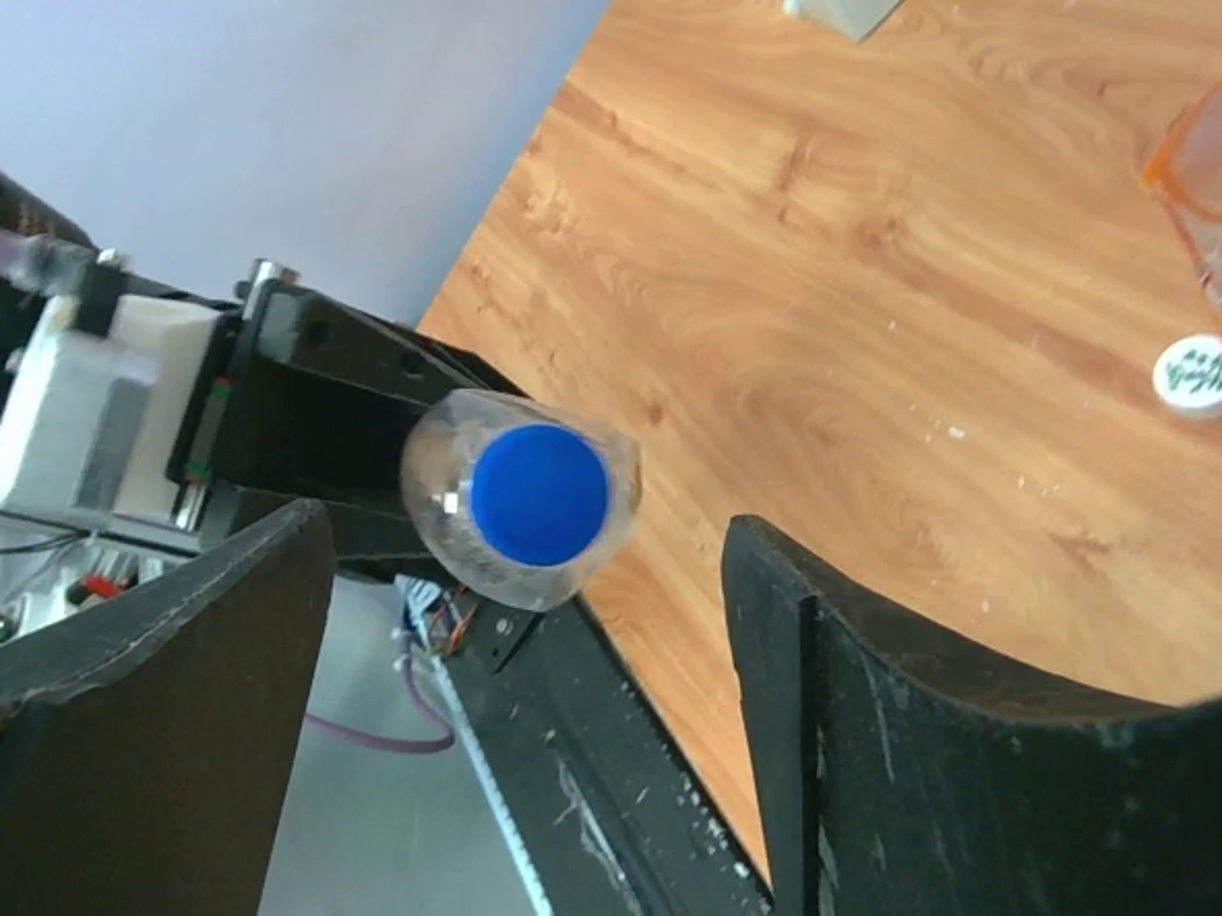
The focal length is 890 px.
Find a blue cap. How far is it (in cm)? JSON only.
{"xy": [540, 486], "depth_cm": 17.9}
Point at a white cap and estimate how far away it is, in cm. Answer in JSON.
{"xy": [1198, 377], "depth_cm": 32.3}
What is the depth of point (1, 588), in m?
1.338
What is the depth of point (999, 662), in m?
0.082
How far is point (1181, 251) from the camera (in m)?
0.352
